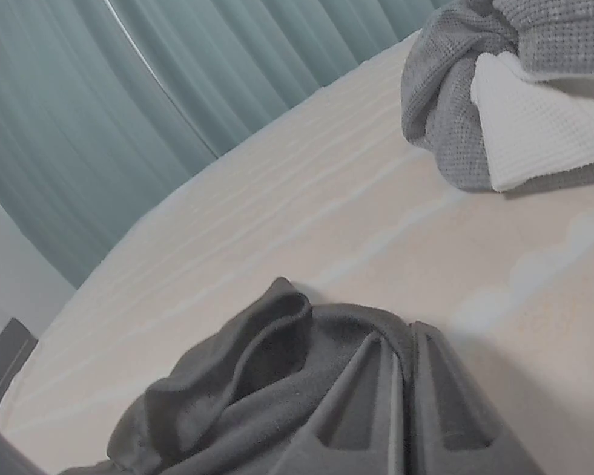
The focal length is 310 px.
How far into the scene is pixel x=128, y=218, counting from the camera in mm? Roughly is fine. Number only.
=> 1817
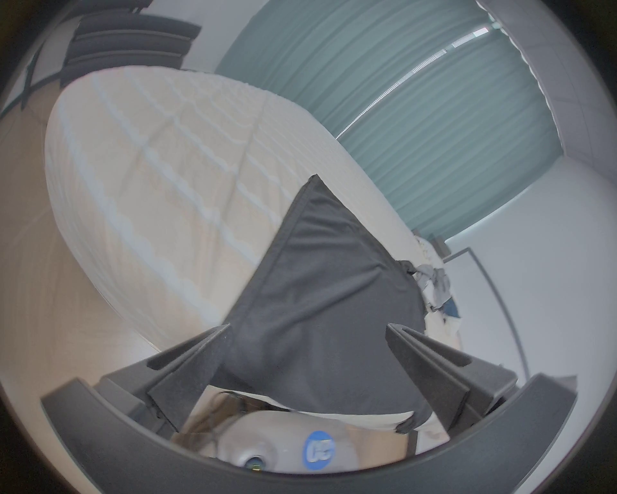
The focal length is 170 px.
How far into the scene is pixel x=241, y=210, counting from the camera in mm? Roughly is fine. Number only.
=> 199
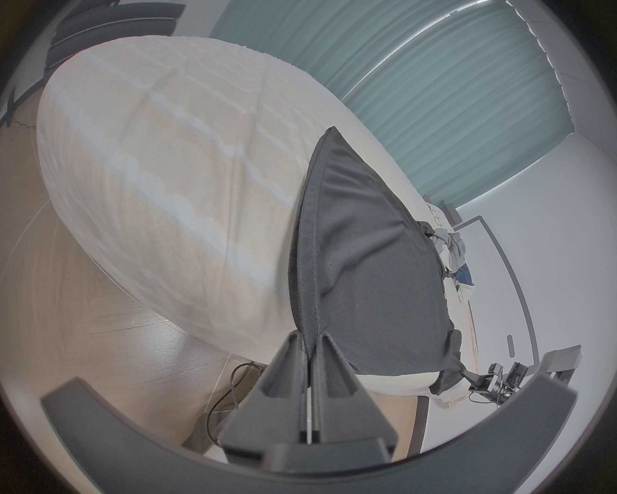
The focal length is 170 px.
How far into the scene is pixel x=171, y=200, counting from the camera in mm? Roughly is fine. Number only.
=> 90
